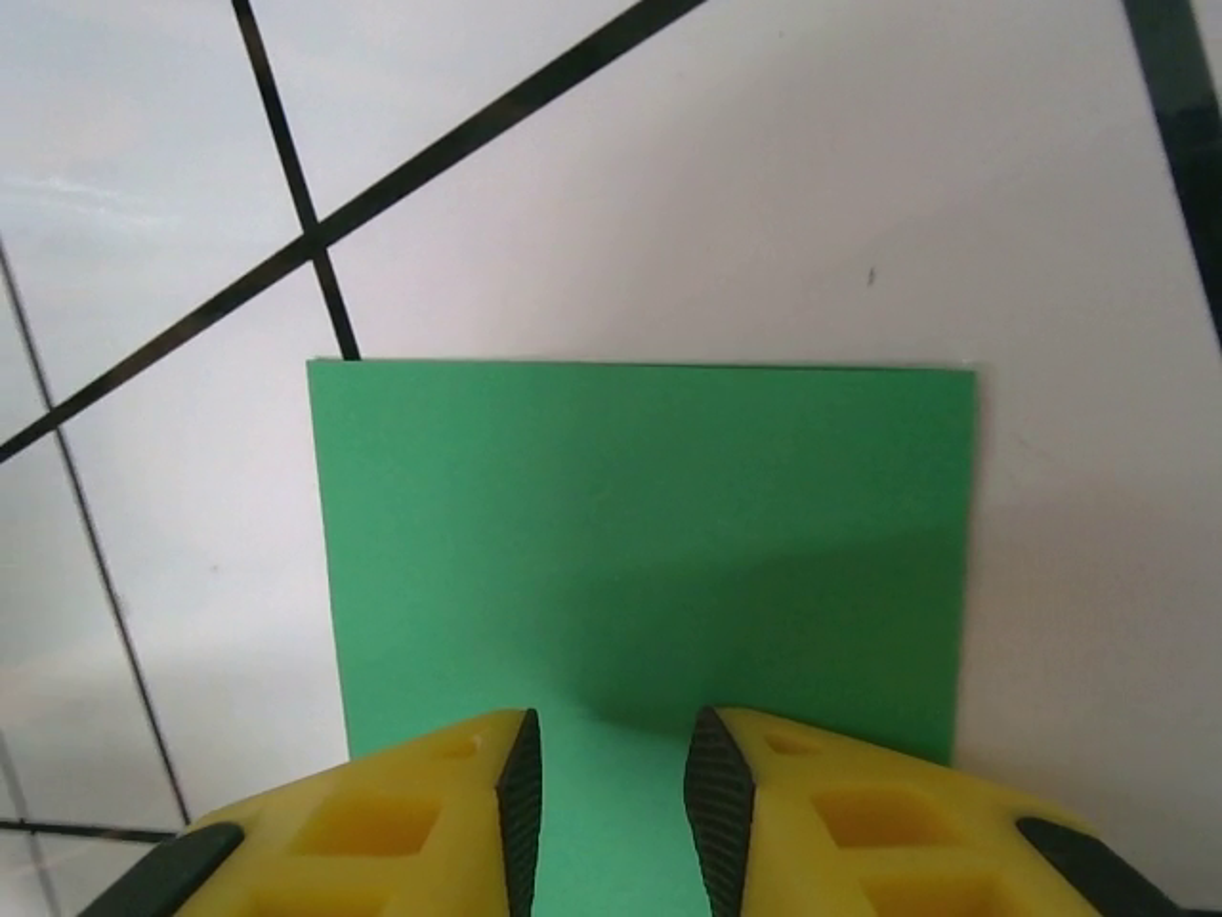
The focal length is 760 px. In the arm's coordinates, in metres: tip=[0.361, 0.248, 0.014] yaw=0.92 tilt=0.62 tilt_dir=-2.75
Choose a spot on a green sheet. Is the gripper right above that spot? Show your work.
Green sheet: pixel (613, 549)
Spot straight below the gripper: (644, 729)
Gap right in the picture ≈ -0.003 m
Gap up in the picture ≈ 0.024 m
Picture right, in the arm's axes = (cos(yaw), sin(yaw)) = (cos(0.92), sin(0.92)) = (0.606, 0.796)
Picture up, in the arm's axes = (-sin(yaw), cos(yaw)) = (-0.796, 0.606)
Move = gap right · picture right + gap up · picture up = -0.003 · (0.606, 0.796) + 0.024 · (-0.796, 0.606) = (-0.021, 0.012) m
Goal = tip + move = (0.361, 0.248) + (-0.021, 0.012) = (0.340, 0.260) m
Length of the move = √((-0.021)² + 0.012²) = 0.024 m
Lined up (within 0.02 m)? 0.024 ≥ 0.02, so no
